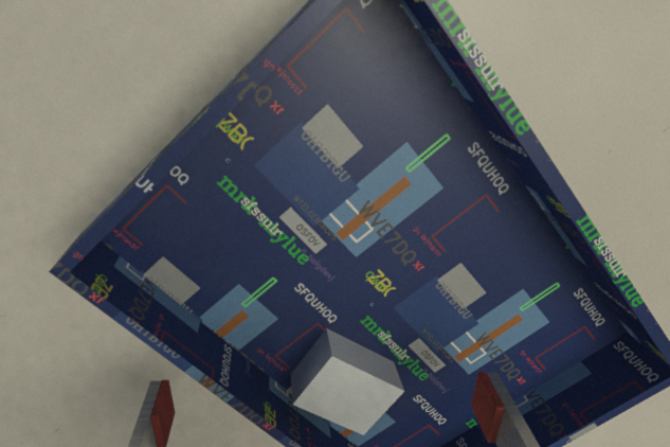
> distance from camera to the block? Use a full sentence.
The estimated depth of the block from the camera is 0.164m.
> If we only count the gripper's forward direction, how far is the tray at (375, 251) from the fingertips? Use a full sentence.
Only counting the approach direction, the tray is forward of the fingertip plane by 0.026m.
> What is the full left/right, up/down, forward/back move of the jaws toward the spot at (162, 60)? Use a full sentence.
The end effector reaches the spot at (162, 60) with its fingertips after moving 0.046m to the left, 0.097m up and 0.028m forward.
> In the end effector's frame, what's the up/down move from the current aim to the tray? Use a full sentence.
In the tool frame, the up-or-down offset from the tool line to the tray is 0.038m up.
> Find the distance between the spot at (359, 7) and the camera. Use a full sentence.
The camera sees the spot at (359, 7) at a depth of 0.126m.
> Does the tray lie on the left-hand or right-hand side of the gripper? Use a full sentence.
The lateral correction needed for the tray is to the right.
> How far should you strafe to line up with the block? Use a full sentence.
With respect to the gripper tips, the lateral displacement of the block is 0.008m to the right.
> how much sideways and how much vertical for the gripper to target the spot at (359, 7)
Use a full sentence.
Relative to where the gripper currently aims, the spot at (359, 7) lies 0.008m to the right and 0.110m up.
